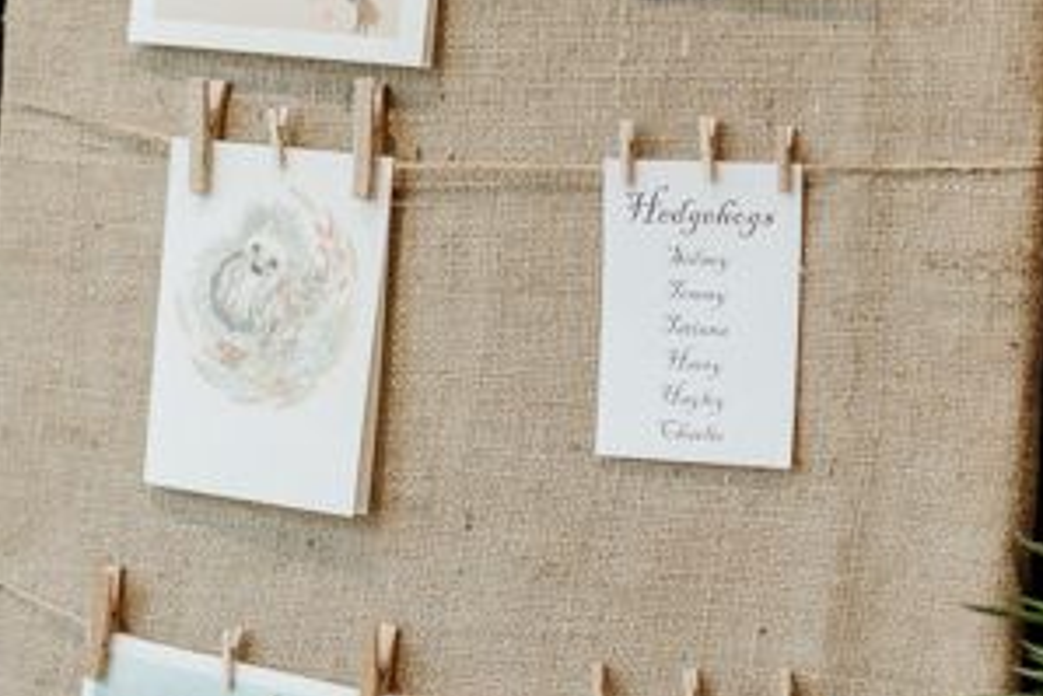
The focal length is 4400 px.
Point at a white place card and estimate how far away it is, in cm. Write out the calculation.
Pixel: (271, 330)
Edge pixels: (260, 501), (274, 152)
Size in the image = √((274 − 260)² + (501 − 152)²) = 349 px
True size ≈ 16.3 cm
Depth = focal length × true size / size in the image = 4400 × 16.3 / 349 = 205.5 cm
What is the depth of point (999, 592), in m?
1.913
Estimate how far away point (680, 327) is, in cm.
196.9
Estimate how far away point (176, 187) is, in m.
2.074
